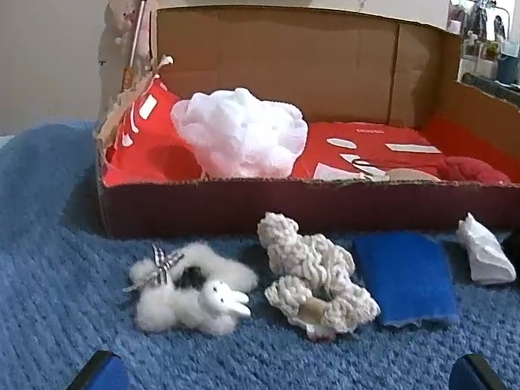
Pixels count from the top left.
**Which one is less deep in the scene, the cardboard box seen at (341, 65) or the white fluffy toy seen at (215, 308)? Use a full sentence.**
The nearer to the camera, of the cardboard box seen at (341, 65) and the white fluffy toy seen at (215, 308), is the white fluffy toy.

